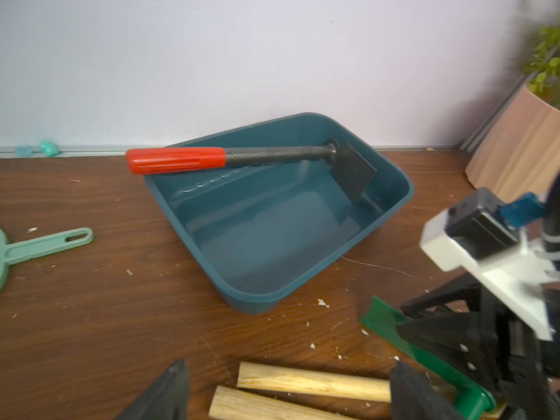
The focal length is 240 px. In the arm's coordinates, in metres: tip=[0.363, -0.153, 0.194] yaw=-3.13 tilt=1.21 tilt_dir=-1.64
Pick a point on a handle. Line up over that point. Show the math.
Handle: pixel (160, 160)
Spot straight below the gripper: (247, 417)
Error right in the image ≈ -0.130 m
Error up in the image ≈ 0.209 m
Image right, in the arm's axes = (cos(yaw), sin(yaw)) = (cos(-3.13), sin(-3.13)) = (-1.000, -0.012)
Image up, in the arm's axes = (-sin(yaw), cos(yaw)) = (0.012, -1.000)
Move = error right × image right + error up × image up = -0.130 × (-1.000, -0.012) + 0.209 × (0.012, -1.000) = (0.133, -0.207) m
Target = tip + move = (0.363, -0.153) + (0.133, -0.207) = (0.496, -0.360) m
Distance to move = √(0.133² + (-0.207)²) = 0.246 m
Lined up already (within 0.02 m)? 0.246 ≥ 0.02, so no
